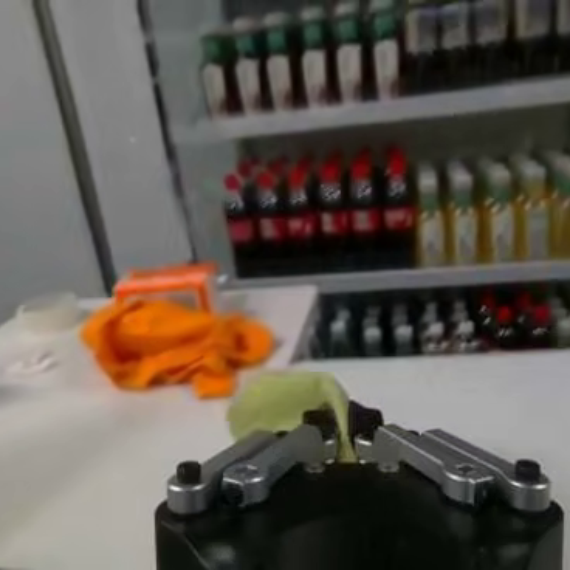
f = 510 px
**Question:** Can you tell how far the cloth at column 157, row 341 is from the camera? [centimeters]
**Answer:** 68.7

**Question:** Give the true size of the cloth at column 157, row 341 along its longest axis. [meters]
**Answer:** 0.248

